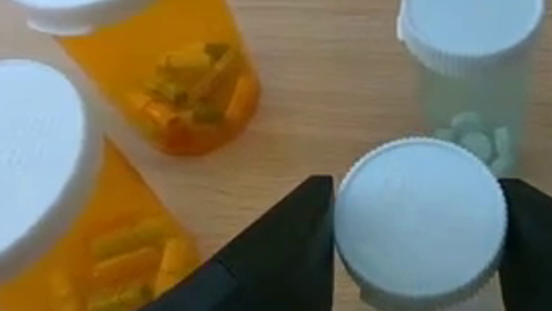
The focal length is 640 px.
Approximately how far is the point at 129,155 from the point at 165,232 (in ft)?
0.134

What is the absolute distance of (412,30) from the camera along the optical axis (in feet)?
0.373

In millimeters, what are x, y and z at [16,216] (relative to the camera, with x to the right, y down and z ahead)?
(-41, 9, 109)

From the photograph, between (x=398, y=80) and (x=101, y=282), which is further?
(x=398, y=80)

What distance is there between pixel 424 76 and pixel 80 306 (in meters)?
0.081

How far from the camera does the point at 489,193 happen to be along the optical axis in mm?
95

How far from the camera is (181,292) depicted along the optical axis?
0.070 meters

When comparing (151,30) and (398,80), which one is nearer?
(151,30)

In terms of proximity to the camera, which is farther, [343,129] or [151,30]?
[343,129]

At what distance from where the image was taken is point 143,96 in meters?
0.167

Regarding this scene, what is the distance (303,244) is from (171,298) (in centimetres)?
1.8

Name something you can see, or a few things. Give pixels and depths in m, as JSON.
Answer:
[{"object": "small white-capped bottle", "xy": [420, 250], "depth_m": 0.094}]

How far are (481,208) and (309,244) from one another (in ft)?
0.097

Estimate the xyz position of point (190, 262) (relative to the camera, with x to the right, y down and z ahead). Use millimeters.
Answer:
(-21, 26, 168)

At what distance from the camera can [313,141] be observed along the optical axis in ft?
0.591

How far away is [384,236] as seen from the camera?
9.6cm

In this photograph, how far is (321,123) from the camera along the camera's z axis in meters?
0.182

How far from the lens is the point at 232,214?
175mm
